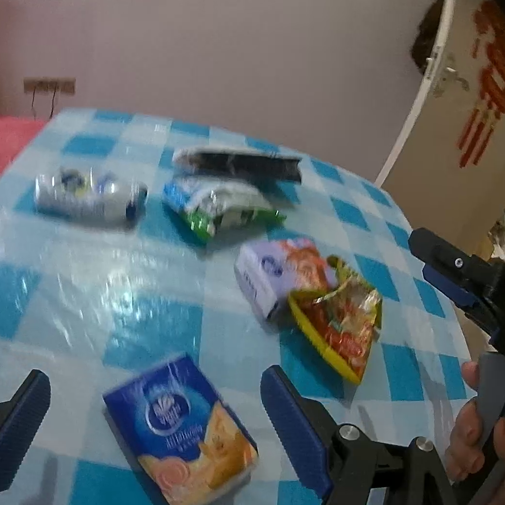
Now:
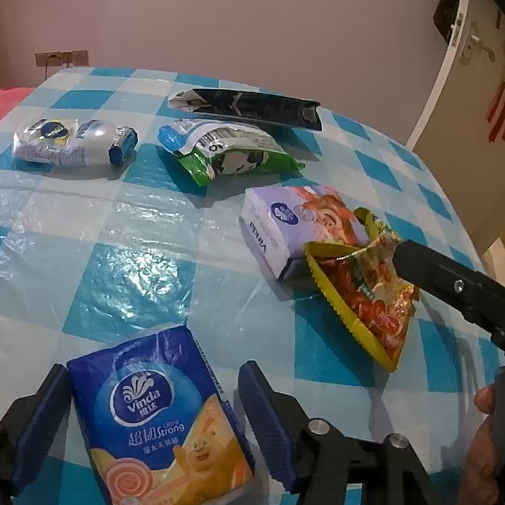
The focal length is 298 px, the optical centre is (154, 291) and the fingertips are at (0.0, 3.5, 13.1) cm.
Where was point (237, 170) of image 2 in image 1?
[231, 226]
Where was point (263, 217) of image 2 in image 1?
[255, 269]
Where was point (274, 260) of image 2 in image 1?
[264, 303]
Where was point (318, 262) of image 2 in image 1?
[298, 304]
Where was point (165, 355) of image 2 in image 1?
[177, 377]
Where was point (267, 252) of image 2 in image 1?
[258, 297]
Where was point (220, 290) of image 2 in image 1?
[223, 328]
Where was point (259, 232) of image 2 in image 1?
[251, 281]
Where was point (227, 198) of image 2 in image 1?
[223, 249]
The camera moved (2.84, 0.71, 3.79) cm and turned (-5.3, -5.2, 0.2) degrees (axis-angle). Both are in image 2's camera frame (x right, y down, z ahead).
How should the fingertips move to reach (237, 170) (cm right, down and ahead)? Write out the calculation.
Same point in image 1: (231, 226)
Lens distortion: too large to triangulate
Estimated depth ≈ 19.4 cm
Right of the camera ≈ 5.9 cm
Down from the camera ≈ -8.6 cm
Offset = (right, down, depth) - fingertips = (5.9, -8.6, 19.4) - (0.0, 3.5, 13.1) = (5.9, -12.1, 6.3) cm
Between the fingers? no
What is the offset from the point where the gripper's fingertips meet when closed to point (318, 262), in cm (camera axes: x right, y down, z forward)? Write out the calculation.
Same point in image 1: (298, 304)
Lens distortion: too large to triangulate
Estimated depth ≈ 13.9 cm
Right of the camera ≈ 8.6 cm
Down from the camera ≈ -1.5 cm
Offset = (right, down, depth) - fingertips = (8.6, -1.5, 13.9) - (0.0, 3.5, 13.1) = (8.6, -5.0, 0.8) cm
Between the fingers? no
